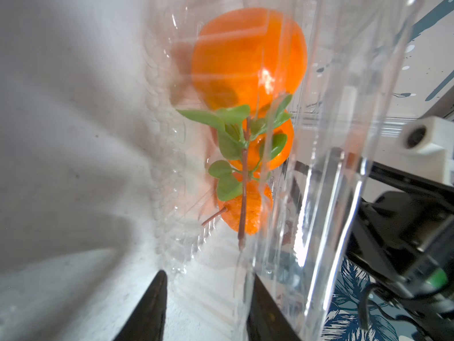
Question: Along the approach vector, what's the offset from the TCP to the larger orange seen at (226, 65)? Reply in plain English.
Answer: Something like 2.8 centimeters.

Question: what's the in-plane offset to the larger orange seen at (226, 65) from the tool tip's line
Reply in plain English.
Answer: Shift it 0.9 centimeters right and 8.7 centimeters up.

